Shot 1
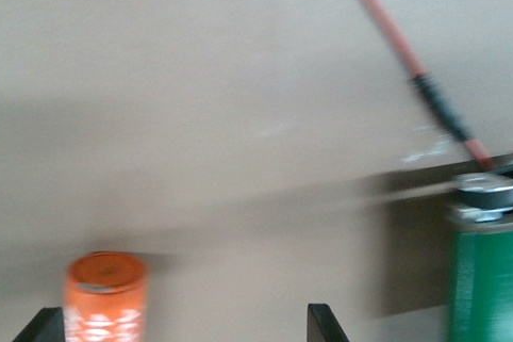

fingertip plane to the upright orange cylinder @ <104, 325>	0.064m
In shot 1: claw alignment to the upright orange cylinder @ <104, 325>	0.051m to the left; 0.037m down
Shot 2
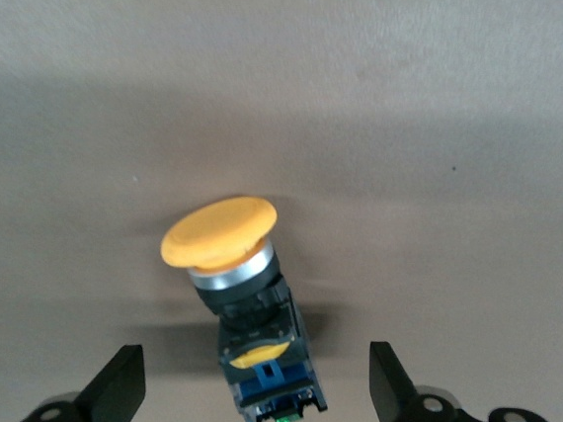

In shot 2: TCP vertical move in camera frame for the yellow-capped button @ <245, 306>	up
